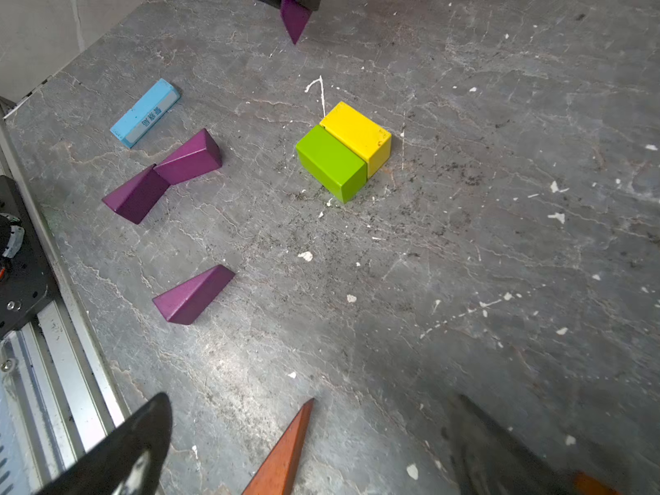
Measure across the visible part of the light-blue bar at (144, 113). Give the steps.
Physical span ≈ 8.6 cm
Edges: (119, 140), (173, 85)
Span in pixels = √((173 − 119)² + (140 − 85)²) = 77 px
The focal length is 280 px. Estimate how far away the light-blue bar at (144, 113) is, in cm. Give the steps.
Distance from the camera = focal length × physical span / span in pixels = 280 × 8.6 / 77 = 31.3 cm
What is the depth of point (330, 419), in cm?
19.9
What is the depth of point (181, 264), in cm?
26.4
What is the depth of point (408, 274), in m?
0.22
